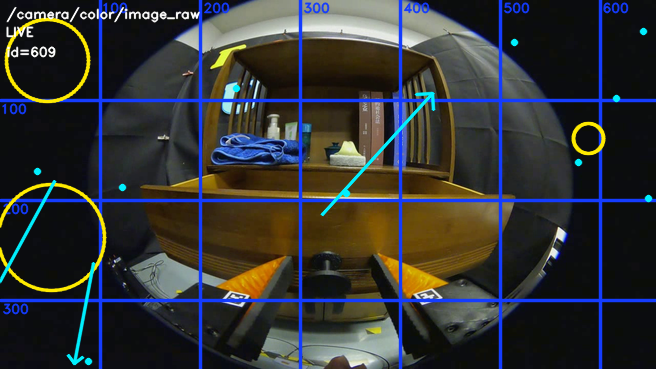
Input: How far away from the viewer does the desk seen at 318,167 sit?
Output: 30 centimeters
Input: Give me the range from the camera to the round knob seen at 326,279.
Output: 11 centimeters
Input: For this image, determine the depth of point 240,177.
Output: 39 centimeters
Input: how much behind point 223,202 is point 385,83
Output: 37 centimeters
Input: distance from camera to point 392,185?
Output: 41 centimeters
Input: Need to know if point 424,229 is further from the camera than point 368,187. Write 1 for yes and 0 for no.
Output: 0
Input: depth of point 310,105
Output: 59 centimeters
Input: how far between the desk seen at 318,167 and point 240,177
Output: 23 centimeters
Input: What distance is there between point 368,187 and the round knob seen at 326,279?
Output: 32 centimeters
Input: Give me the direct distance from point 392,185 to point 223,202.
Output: 38 centimeters
